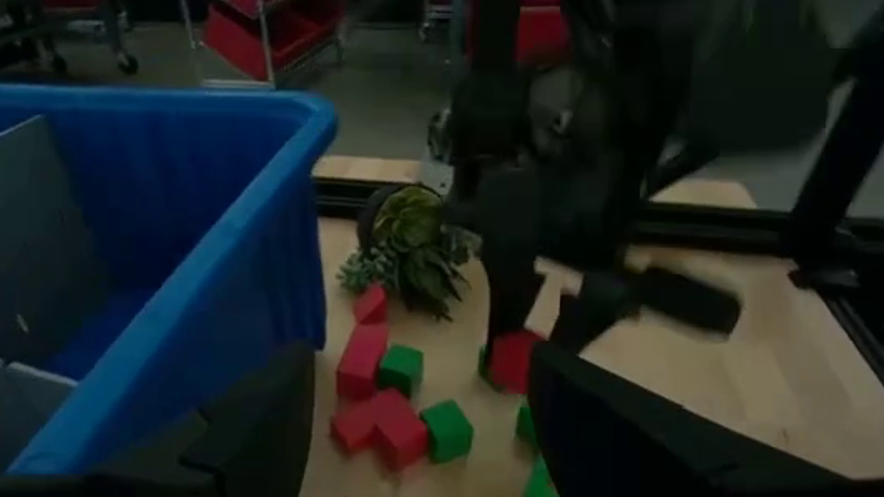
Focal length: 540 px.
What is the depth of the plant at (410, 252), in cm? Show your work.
Actual size ≈ 10.8 cm
Edge pixels: (396, 294), (431, 191)
Apparent size = √((431 - 396)² + (294 - 191)²) = 109 px
Distance = focal length · actual size / apparent size = 540 · 10.8 / 109 = 53.5 cm
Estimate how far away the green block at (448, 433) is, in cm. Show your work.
Actual size ≈ 4.2 cm
Edge pixels: (441, 402), (455, 458)
Apparent size = √((455 - 441)² + (458 - 402)²) = 58 px
Distance = focal length · actual size / apparent size = 540 · 4.2 / 58 = 39.1 cm
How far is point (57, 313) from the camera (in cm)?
46.5
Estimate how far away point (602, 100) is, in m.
0.299
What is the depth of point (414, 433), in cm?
38.9
